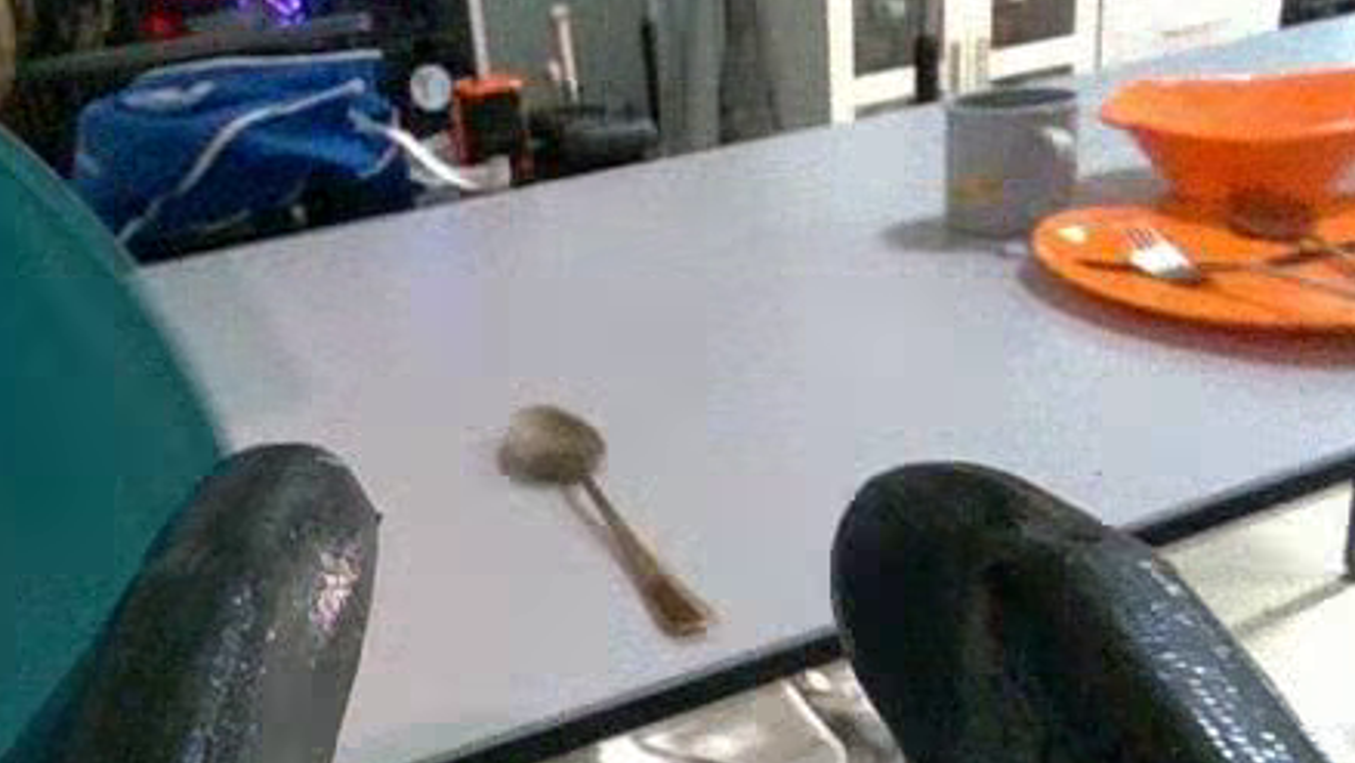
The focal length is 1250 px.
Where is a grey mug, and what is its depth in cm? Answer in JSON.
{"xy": [1010, 152], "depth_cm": 73.3}
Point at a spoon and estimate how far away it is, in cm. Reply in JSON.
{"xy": [597, 501], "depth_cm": 49.7}
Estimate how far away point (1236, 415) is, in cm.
49.4
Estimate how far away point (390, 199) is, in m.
1.079
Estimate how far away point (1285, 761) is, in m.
0.061
